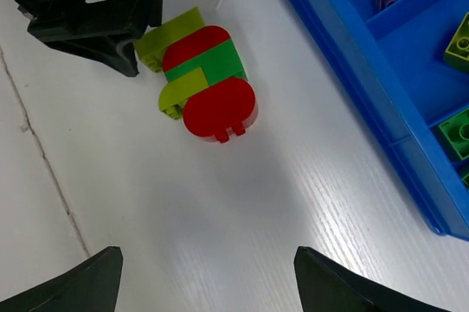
1. When adding a border on one side to centre the yellow-green plastic brick at x=150, y=47, which side gets the border, right or left?
Left.
2. To reach the blue tray at x=402, y=33 from the image centre, should the gripper move towards or away from the image's left edge?
Away from.
